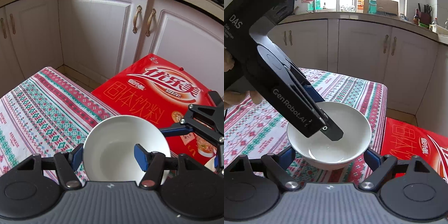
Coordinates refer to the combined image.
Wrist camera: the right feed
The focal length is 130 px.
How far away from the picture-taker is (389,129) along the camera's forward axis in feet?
0.86

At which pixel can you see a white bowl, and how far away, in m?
(330, 152), 0.174 m

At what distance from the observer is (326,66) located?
1021 mm

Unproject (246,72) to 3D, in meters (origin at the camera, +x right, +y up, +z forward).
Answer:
(-0.060, 0.028, 0.068)

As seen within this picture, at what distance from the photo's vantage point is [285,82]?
3.11 inches

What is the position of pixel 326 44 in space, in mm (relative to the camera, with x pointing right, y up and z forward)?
(-65, 527, 902)

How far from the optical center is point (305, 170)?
0.17m

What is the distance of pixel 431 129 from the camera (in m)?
0.66

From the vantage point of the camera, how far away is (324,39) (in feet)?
2.88

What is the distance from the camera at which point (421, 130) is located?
0.26 m

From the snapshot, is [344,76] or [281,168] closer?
[281,168]

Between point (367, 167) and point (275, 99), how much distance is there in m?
0.17

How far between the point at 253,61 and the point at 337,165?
4.56 inches

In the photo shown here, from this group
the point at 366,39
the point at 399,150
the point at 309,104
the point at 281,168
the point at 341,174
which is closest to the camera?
the point at 281,168

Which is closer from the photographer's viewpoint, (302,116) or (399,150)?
(302,116)

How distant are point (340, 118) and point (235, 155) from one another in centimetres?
20.6

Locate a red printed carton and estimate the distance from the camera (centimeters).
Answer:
(428,151), 21.2 centimeters

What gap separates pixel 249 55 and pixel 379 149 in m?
0.23

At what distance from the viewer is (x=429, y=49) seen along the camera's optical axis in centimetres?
65.2
